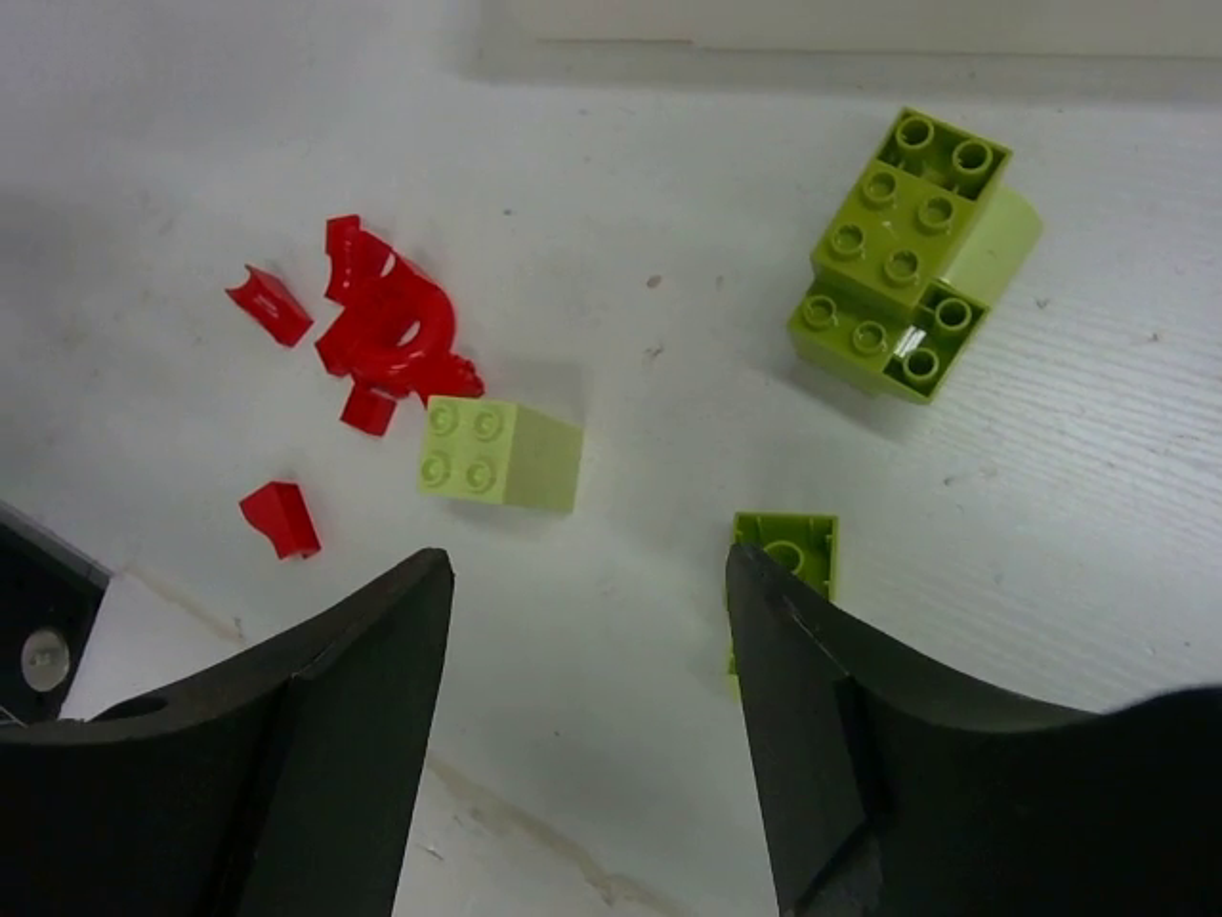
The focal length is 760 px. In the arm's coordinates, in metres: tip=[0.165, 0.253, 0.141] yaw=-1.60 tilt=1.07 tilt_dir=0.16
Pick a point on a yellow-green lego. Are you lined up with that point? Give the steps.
Yellow-green lego: at (499, 451)
Spot straight below the gripper: (714, 573)
Gap right in the image ≈ -0.053 m
Gap up in the image ≈ 0.036 m
Image right, in the arm's axes = (cos(yaw), sin(yaw)) = (cos(-1.60), sin(-1.60)) = (-0.029, -1.000)
Image up, in the arm's axes = (-sin(yaw), cos(yaw)) = (1.000, -0.029)
Move = gap right × image right + gap up × image up = -0.053 × (-0.029, -1.000) + 0.036 × (1.000, -0.029) = (0.038, 0.052) m
Goal = tip + move = (0.165, 0.253) + (0.038, 0.052) = (0.203, 0.305) m
Distance to move = √(0.038² + 0.052²) = 0.064 m
Lined up (within 0.02 m)? 0.064 ≥ 0.02, so no
